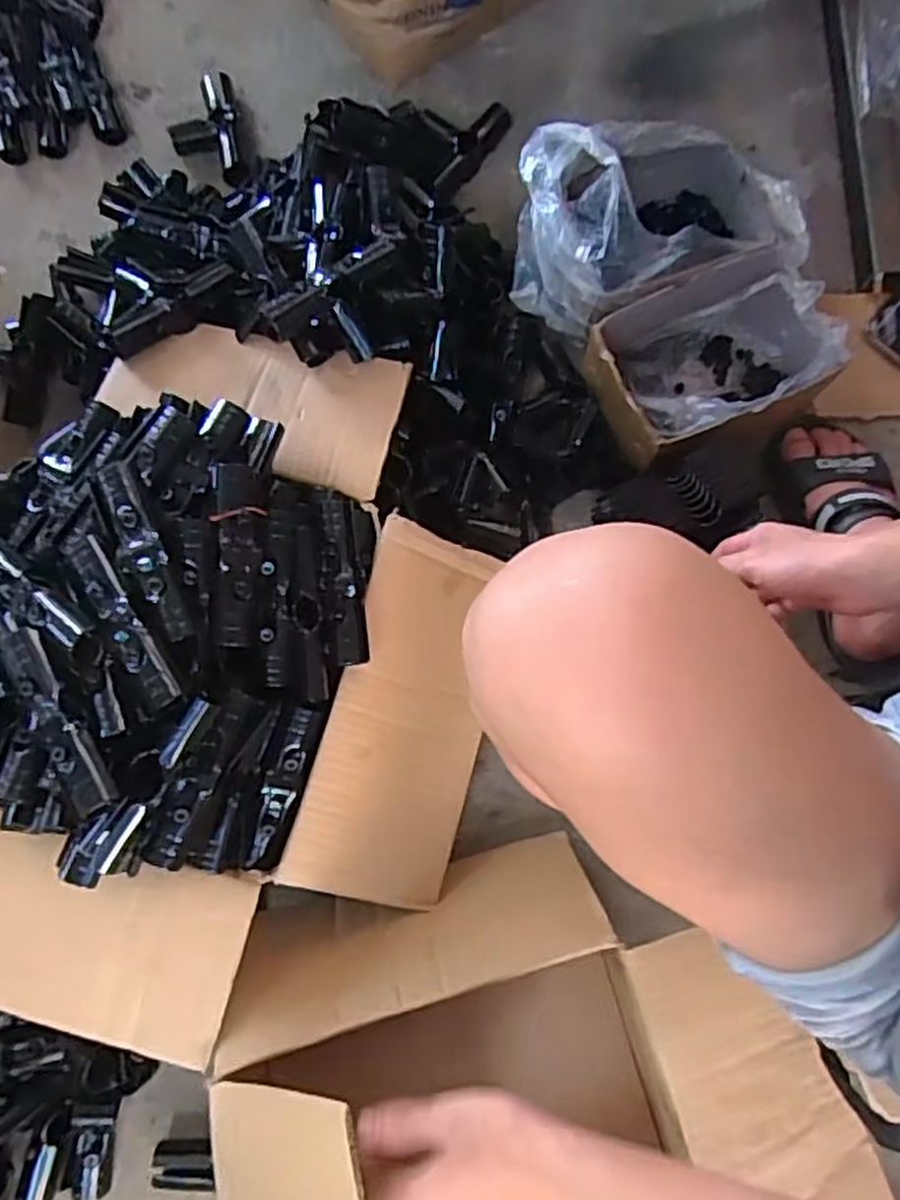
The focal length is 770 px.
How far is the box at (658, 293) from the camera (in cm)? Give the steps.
Edges: (647, 120), (647, 468)
True span ≈ 34.1 cm
Apparent span = 468 - 120 = 348 px
Depth = focal length · true span / apparent span = 770 · 34.1 / 348 = 75.5 cm
